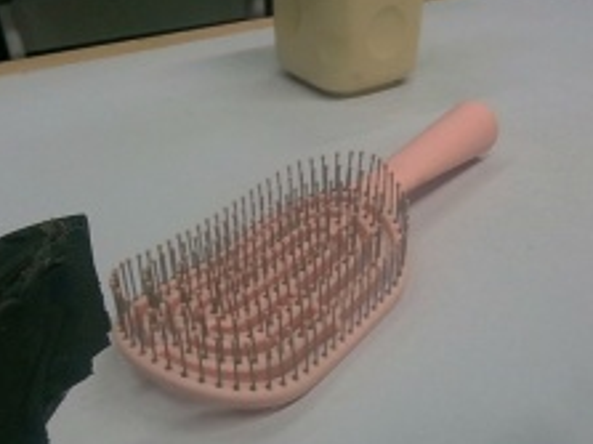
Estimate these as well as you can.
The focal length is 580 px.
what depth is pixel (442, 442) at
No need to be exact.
17 centimetres.
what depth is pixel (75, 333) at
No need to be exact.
8 centimetres.
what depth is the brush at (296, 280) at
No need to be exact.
20 centimetres.
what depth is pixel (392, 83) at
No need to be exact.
41 centimetres.
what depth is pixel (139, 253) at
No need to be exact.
25 centimetres.
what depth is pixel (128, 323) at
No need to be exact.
19 centimetres.
